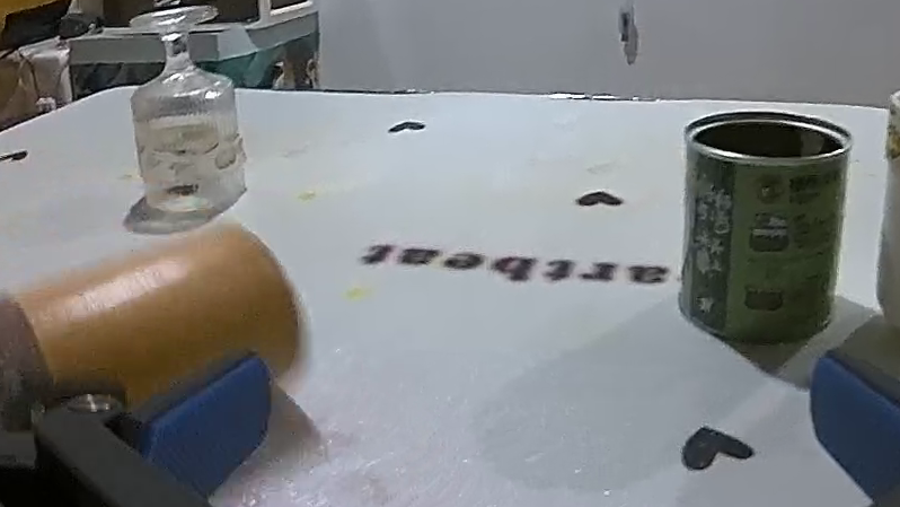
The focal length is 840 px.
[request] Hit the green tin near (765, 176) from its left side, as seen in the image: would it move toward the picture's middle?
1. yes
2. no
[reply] 2
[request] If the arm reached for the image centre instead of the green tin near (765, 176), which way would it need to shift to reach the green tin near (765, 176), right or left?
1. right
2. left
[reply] 1
